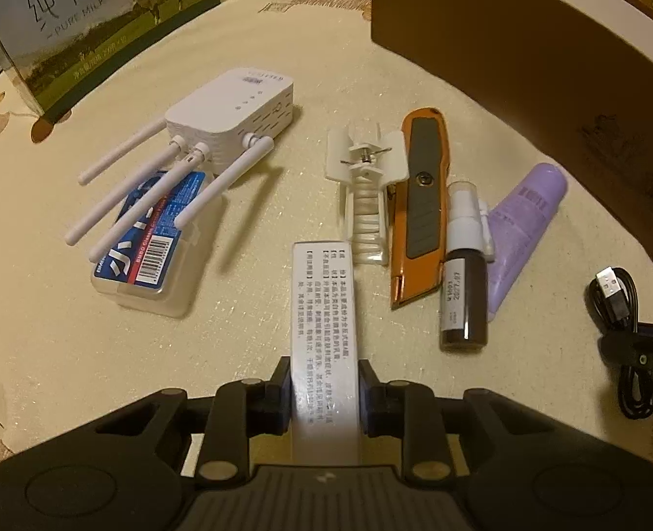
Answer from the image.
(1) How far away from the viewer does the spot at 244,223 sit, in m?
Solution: 0.220 metres.
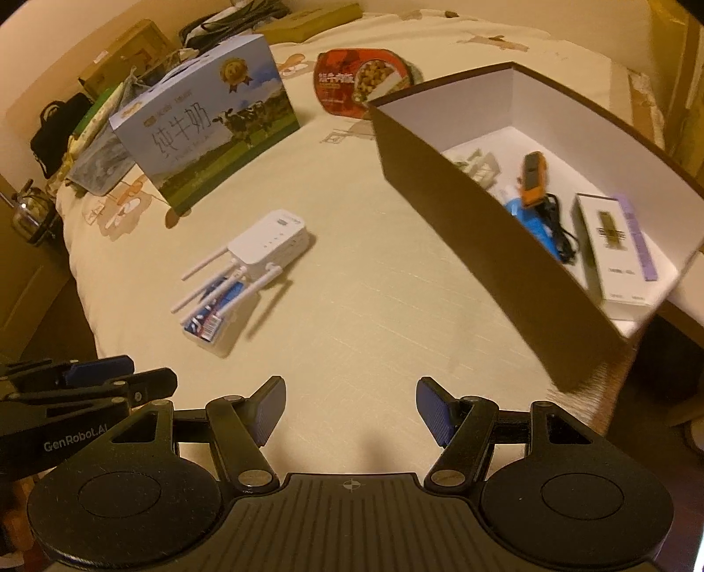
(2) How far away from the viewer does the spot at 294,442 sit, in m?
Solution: 0.285 metres.
